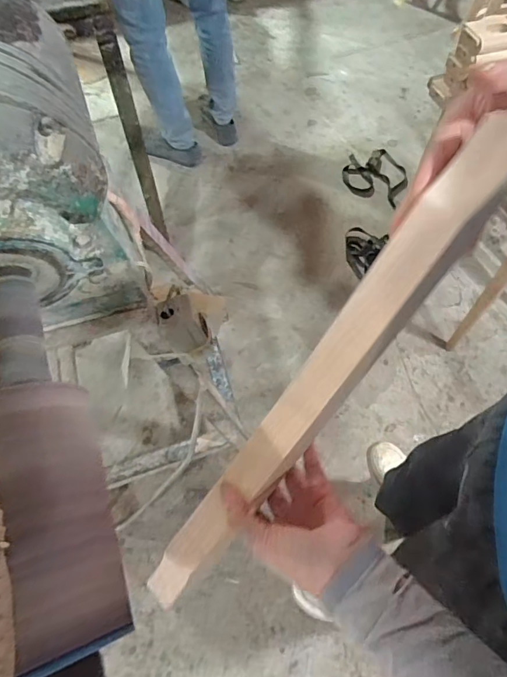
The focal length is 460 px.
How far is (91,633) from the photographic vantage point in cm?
28.4

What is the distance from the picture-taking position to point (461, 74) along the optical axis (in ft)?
2.724

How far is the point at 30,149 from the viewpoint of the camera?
1.278ft

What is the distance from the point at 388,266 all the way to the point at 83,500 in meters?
0.240

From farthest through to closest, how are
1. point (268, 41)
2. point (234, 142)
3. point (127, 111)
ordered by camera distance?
point (268, 41) > point (234, 142) > point (127, 111)

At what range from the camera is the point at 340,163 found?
1764 mm

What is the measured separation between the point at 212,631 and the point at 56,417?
98.1 centimetres

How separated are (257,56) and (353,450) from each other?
6.261 ft

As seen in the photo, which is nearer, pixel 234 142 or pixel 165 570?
pixel 165 570

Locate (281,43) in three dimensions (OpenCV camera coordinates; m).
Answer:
(0.160, -1.512, 2.178)

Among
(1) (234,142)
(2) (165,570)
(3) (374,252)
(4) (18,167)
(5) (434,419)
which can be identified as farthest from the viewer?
(1) (234,142)

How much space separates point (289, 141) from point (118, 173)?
68.5cm

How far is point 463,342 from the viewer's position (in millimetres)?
1335

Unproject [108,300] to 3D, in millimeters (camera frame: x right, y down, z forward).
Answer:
(-174, -56, 619)

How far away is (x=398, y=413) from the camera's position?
1.291 metres

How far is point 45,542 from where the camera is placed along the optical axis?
294mm

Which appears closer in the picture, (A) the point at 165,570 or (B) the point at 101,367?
(A) the point at 165,570

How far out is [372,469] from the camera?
1234 mm

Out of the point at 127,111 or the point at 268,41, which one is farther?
the point at 268,41

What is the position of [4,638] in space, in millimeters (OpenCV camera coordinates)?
(-100, 123, 230)

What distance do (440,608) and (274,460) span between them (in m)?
0.154

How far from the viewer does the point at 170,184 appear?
67.03 inches

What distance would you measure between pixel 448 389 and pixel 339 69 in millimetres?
1627
